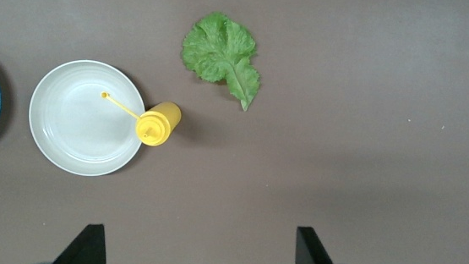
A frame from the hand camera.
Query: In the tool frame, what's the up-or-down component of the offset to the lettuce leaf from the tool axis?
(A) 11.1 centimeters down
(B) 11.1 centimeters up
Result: B
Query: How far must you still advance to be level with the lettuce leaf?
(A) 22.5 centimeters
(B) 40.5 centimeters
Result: B
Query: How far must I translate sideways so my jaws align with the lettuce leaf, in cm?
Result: 0.8 centimeters to the right
